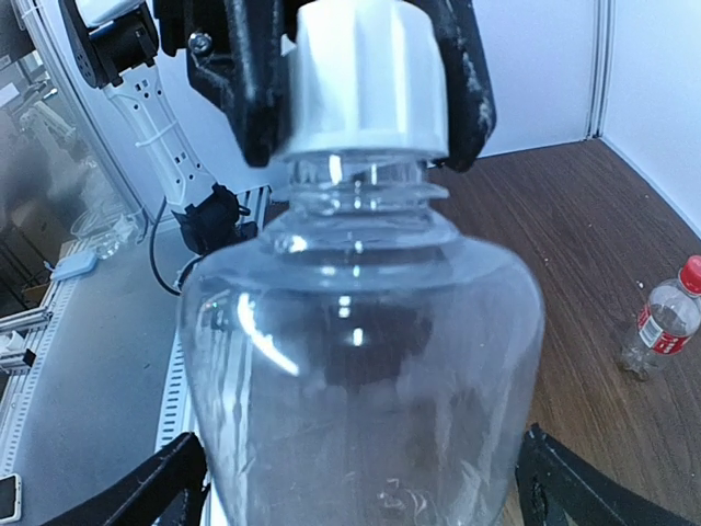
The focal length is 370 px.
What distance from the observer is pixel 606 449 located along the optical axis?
27.9cm

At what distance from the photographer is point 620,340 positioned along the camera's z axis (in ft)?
1.164

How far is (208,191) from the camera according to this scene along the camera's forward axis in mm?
459

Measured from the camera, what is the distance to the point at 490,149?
27.63 inches

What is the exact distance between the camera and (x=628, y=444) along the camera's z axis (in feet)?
0.900

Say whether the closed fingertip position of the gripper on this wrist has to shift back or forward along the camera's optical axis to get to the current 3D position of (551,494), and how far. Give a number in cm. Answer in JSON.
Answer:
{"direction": "back", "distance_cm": 2.1}

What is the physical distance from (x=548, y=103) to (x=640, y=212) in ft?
0.978

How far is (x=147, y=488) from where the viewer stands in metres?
0.062

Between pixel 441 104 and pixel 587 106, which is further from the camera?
pixel 587 106

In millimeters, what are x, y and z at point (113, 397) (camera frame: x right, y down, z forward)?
(-354, 199, 439)

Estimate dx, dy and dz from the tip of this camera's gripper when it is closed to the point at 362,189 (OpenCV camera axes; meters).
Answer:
(-0.001, -0.067, -0.028)

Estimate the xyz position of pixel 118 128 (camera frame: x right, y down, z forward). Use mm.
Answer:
(-452, -252, 580)

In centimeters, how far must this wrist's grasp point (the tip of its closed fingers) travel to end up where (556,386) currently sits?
33.9

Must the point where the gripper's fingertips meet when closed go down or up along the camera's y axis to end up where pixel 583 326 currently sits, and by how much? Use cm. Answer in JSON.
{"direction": "down", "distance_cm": 2.3}

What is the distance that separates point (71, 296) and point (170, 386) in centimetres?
41.0

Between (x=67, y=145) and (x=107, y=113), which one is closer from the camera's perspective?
(x=107, y=113)

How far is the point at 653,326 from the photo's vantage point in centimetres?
26.6

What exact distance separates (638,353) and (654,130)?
0.459 meters

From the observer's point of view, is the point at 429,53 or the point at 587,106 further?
the point at 587,106

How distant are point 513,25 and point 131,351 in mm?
841

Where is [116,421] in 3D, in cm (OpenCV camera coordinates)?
(-33.2, 22.3, 41.0)

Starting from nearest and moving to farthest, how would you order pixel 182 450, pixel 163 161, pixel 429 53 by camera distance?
1. pixel 429 53
2. pixel 182 450
3. pixel 163 161

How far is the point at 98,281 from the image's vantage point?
640 mm

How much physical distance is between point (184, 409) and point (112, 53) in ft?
1.414

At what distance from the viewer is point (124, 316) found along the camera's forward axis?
0.551m

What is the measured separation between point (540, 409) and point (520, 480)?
296mm

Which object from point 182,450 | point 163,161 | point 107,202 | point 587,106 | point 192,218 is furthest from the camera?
point 107,202
